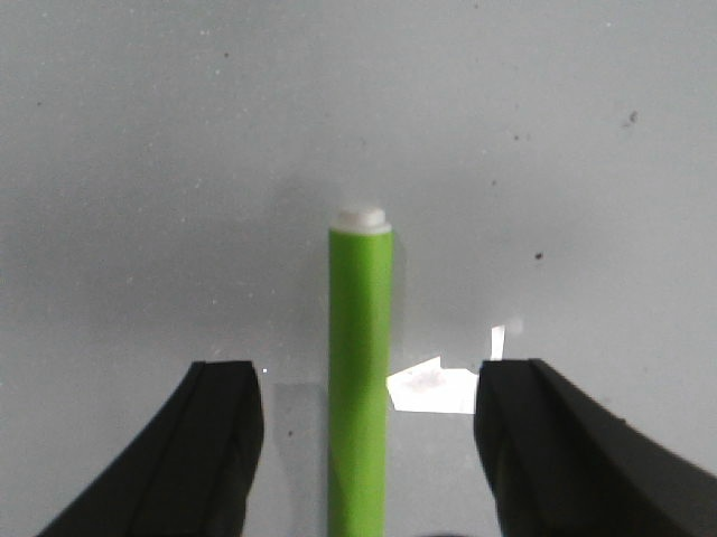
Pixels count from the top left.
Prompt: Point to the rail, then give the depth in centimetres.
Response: not visible

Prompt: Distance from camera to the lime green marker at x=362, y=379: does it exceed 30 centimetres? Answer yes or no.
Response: no

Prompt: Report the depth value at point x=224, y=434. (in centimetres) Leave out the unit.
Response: 9

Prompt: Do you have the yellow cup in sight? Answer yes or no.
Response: no

